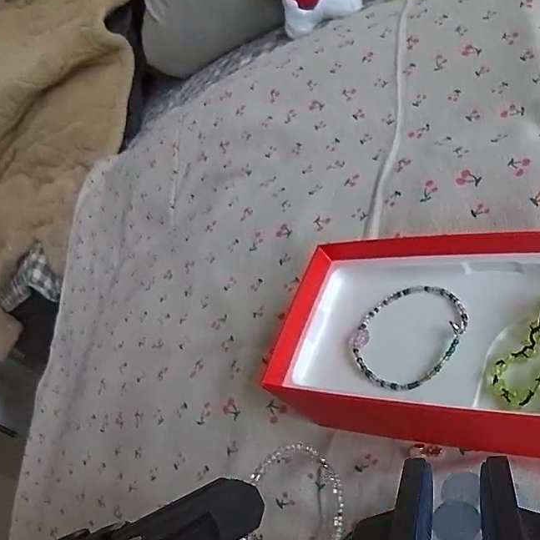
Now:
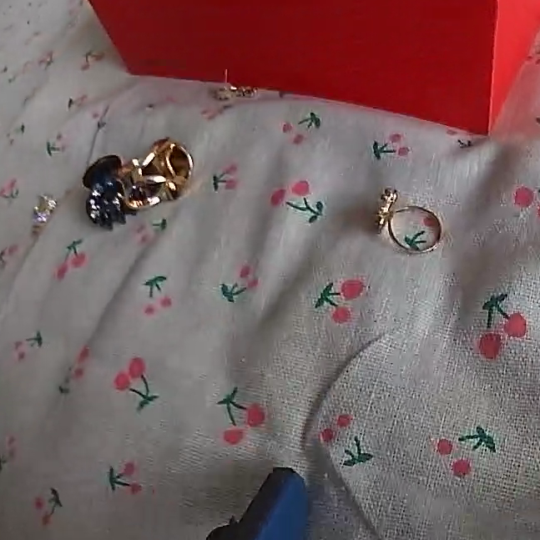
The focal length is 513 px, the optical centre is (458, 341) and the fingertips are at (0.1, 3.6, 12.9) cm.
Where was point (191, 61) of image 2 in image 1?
[380, 432]
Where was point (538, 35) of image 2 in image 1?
out of view
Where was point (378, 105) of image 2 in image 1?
out of view
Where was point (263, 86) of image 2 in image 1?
[446, 445]
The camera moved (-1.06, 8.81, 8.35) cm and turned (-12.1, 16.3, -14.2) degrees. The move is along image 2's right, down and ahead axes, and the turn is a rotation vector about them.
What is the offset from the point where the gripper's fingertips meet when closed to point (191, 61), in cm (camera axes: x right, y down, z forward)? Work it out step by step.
Match in image 1: (380, 432)
Lens distortion: too large to triangulate
Depth ≈ 16.7 cm
Right of the camera ≈ -11.0 cm
Down from the camera ≈ -11.5 cm
Offset = (right, down, depth) − fingertips = (-11.0, -11.5, 16.7) − (0.1, 3.6, 12.9) = (-11.1, -15.1, 3.8) cm
Would the fingertips close on that exact spot? no
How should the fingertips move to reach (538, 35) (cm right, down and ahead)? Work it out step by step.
Match in image 1: out of view, so can't triangulate
Depth ≈ 18.2 cm
Right of the camera ≈ 3.3 cm
Down from the camera ≈ -12.6 cm
Offset = (right, down, depth) − fingertips = (3.3, -12.6, 18.2) − (0.1, 3.6, 12.9) = (3.2, -16.2, 5.3) cm
Would the fingertips close on that exact spot? no
